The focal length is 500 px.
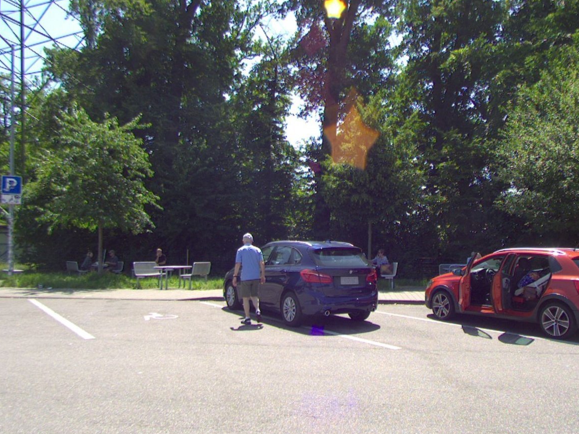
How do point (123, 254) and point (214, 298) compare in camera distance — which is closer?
point (214, 298)

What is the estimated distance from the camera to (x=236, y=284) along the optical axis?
943 centimetres

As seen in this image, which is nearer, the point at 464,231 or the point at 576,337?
the point at 576,337

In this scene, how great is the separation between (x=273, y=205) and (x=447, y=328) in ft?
62.6

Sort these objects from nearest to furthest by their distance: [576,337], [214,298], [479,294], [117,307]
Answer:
[576,337]
[479,294]
[117,307]
[214,298]

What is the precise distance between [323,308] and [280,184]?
62.5ft

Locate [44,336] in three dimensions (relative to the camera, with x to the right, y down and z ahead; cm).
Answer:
(-388, 183, 803)

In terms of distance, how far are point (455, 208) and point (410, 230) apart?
8.23 feet

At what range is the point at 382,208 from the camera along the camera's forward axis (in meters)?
18.3

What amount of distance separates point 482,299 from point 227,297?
5.67 m

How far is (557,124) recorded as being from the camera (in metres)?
18.0

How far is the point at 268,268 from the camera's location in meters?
10.00

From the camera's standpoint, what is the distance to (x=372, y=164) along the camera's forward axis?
17797 millimetres

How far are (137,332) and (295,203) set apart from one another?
19.2 metres

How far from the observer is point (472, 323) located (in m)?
9.37

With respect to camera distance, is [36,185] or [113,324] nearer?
[113,324]

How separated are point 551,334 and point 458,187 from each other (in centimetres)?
1821

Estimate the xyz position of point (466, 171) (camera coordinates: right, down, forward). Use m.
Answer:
(8.64, -2.15, 24.13)

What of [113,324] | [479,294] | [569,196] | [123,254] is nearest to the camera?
[113,324]

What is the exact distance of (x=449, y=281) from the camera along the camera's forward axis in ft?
33.0

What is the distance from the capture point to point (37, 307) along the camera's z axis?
11.7 metres

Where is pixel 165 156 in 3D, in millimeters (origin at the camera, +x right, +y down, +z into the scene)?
(-7030, -3283, 29032)

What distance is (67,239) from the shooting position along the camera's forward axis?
3030 cm
